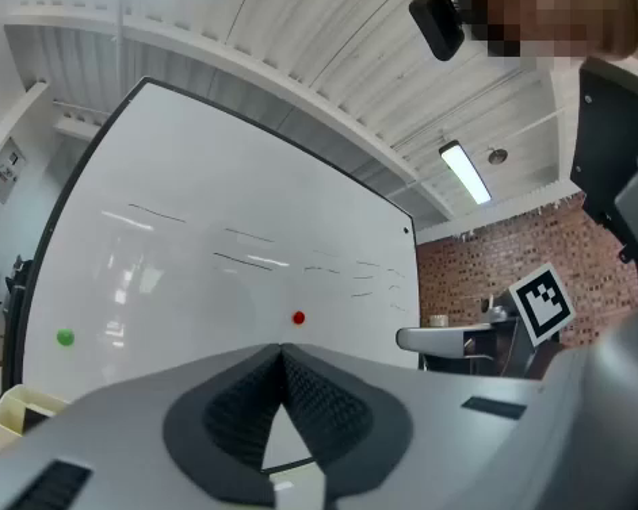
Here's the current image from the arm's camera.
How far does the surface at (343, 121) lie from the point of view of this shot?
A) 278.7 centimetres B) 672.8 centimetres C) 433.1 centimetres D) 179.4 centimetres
D) 179.4 centimetres
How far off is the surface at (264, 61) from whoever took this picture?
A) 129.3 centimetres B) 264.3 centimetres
A) 129.3 centimetres
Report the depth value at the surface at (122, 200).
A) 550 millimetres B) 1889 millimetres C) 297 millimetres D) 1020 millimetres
C) 297 millimetres
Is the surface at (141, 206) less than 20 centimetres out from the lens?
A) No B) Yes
A) No
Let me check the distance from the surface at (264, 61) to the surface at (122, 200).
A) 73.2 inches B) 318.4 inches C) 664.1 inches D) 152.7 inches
A) 73.2 inches
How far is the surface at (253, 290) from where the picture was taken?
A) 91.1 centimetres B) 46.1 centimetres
B) 46.1 centimetres
